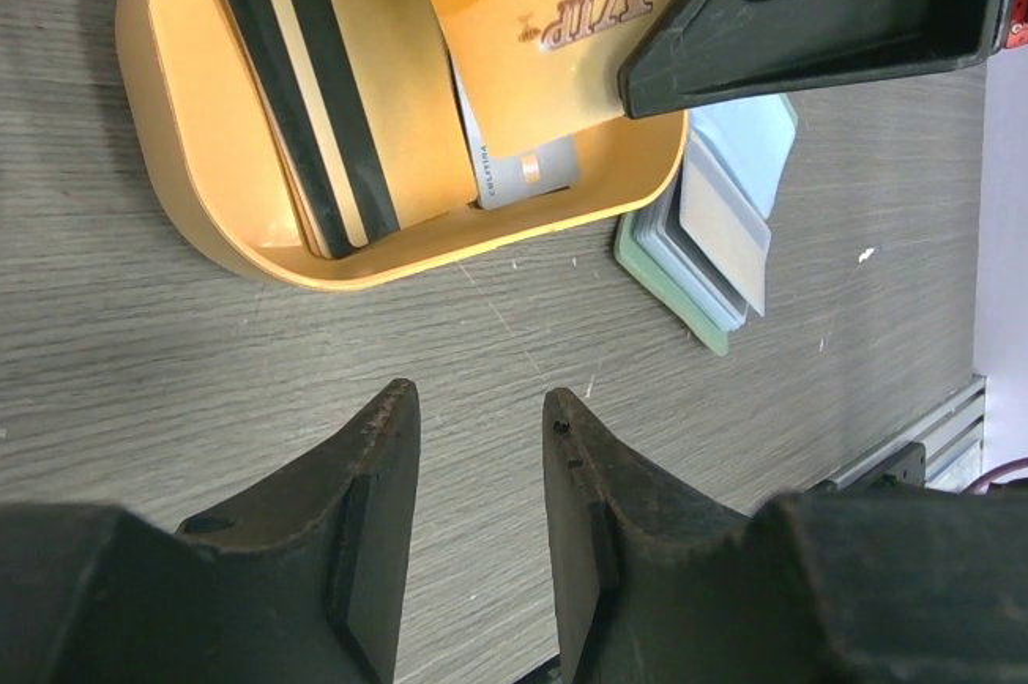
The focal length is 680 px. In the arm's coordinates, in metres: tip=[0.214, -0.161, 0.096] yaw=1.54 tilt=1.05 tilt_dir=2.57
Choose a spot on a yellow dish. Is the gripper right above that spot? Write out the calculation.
Yellow dish: pixel (207, 78)
Spot straight below the gripper: (303, 362)
Error right in the picture ≈ -0.032 m
Error up in the picture ≈ 0.078 m
Picture right, in the arm's axes = (cos(yaw), sin(yaw)) = (cos(1.54), sin(1.54)) = (0.031, 1.000)
Picture up, in the arm's axes = (-sin(yaw), cos(yaw)) = (-1.000, 0.031)
Move = error right * picture right + error up * picture up = -0.032 * (0.031, 1.000) + 0.078 * (-1.000, 0.031) = (-0.079, -0.030) m
Target = tip + move = (0.214, -0.161) + (-0.079, -0.030) = (0.135, -0.191) m
Length of the move = sqrt((-0.079)^2 + (-0.030)^2) = 0.085 m
Lined up (within 0.02 m)? 0.085 >= 0.02, so no
